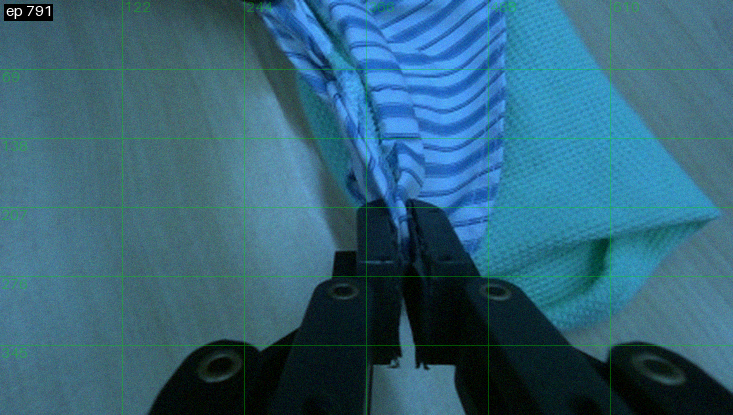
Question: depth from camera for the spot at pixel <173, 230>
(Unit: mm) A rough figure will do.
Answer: 120 mm

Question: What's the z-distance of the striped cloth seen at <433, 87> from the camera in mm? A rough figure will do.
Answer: 144 mm

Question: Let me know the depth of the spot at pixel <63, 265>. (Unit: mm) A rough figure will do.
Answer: 111 mm

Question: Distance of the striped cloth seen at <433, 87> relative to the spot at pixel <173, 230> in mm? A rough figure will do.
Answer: 105 mm

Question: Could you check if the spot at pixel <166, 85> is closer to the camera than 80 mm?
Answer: no

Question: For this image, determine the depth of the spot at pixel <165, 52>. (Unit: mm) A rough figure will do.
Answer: 145 mm

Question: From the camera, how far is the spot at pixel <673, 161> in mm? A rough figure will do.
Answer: 146 mm

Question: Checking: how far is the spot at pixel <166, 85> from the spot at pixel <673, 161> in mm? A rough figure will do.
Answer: 197 mm

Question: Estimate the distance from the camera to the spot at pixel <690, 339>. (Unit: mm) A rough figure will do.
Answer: 136 mm

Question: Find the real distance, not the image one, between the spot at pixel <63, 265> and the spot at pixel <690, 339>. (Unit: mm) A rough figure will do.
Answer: 213 mm

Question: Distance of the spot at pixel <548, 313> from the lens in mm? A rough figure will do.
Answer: 129 mm

